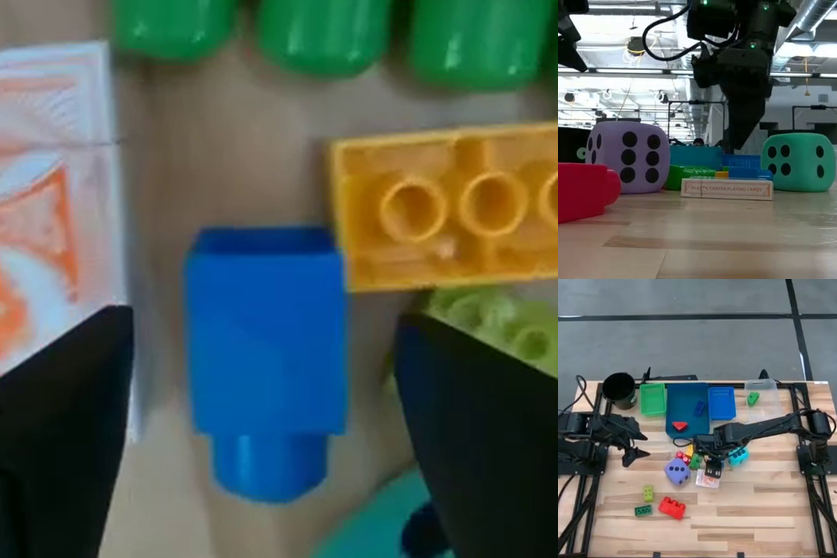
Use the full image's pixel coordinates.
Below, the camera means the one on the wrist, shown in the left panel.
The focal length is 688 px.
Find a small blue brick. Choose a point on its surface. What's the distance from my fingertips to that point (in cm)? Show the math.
Where the fingertips would meet: pixel (267, 338), depth ≈ 10.9 cm
Small blue brick: pixel (268, 357), depth ≈ 14.0 cm
Ahead = object depth - fingertip depth = 14.0 - 10.9 = 3.1 cm
Right of the fingertips ≈ 0.3 cm
Down from the fingertips ≈ 0.9 cm
Distance = √(ahead² + right² + down²) = √(3.1² + 0.3² + 0.9²) = 3.2 cm
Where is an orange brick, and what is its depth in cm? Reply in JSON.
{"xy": [495, 203], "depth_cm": 14.2}
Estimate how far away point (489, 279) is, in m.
0.141
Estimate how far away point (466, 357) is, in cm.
8.7
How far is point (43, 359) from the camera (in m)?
0.085
